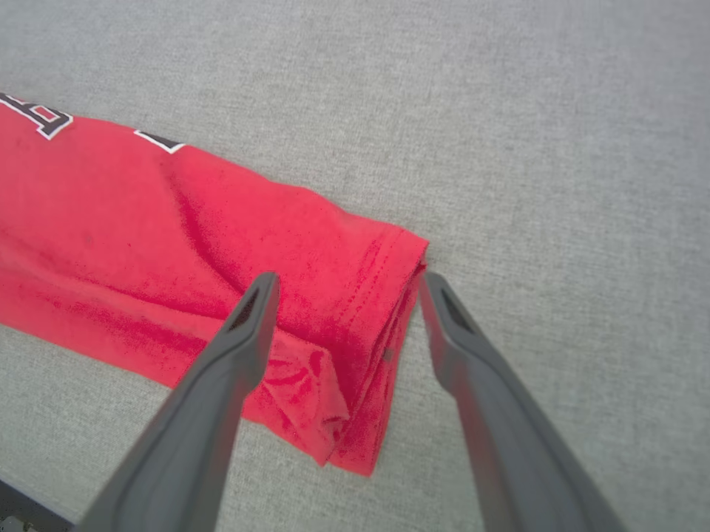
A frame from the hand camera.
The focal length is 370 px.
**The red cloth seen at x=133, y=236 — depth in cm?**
18.0

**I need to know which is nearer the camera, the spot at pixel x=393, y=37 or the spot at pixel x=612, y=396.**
spot at pixel x=612, y=396

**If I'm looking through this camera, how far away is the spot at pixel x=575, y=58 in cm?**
20.0

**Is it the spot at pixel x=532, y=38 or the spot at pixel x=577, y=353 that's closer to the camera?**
spot at pixel x=577, y=353

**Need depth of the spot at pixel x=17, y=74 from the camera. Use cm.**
26.2

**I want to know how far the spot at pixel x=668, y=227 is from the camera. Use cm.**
16.4

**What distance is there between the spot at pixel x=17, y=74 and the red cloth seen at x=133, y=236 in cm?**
21.9

